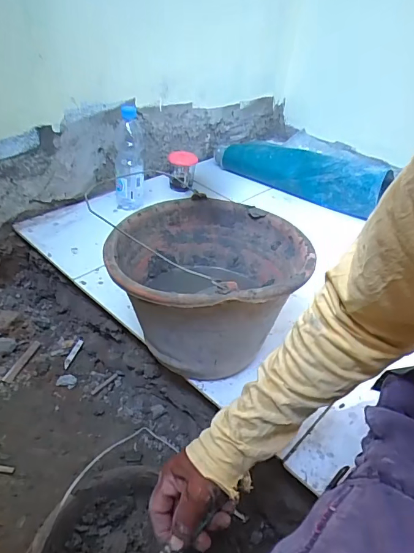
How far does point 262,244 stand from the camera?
2.229 feet

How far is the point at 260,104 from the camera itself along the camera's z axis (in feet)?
4.570

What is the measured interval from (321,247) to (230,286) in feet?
3.021

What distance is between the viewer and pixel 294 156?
112.9 centimetres

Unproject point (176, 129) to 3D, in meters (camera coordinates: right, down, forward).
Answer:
(-0.088, -0.428, 1.184)

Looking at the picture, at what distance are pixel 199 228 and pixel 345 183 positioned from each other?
514 mm

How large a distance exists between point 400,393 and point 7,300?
853 mm

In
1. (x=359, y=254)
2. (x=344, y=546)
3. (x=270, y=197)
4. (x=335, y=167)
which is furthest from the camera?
(x=270, y=197)

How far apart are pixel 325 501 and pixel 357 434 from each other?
0.336m

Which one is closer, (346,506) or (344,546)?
(344,546)

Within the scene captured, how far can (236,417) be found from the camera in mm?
433

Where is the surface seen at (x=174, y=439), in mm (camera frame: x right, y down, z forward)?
(-58, 295, 733)

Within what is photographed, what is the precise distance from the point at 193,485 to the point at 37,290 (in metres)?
0.695

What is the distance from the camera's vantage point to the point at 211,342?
557 mm

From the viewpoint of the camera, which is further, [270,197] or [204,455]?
[270,197]

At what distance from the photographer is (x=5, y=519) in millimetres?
616

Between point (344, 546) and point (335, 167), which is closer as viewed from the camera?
point (344, 546)

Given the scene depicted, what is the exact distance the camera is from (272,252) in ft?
2.200

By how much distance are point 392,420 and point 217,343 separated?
254 millimetres

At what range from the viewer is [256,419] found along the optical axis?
42.7cm

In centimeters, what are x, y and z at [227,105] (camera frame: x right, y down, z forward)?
(6.4, -53.7, 127.3)

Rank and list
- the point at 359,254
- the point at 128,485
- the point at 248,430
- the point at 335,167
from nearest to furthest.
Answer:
the point at 359,254 → the point at 248,430 → the point at 128,485 → the point at 335,167

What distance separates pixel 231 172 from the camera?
1.242 meters
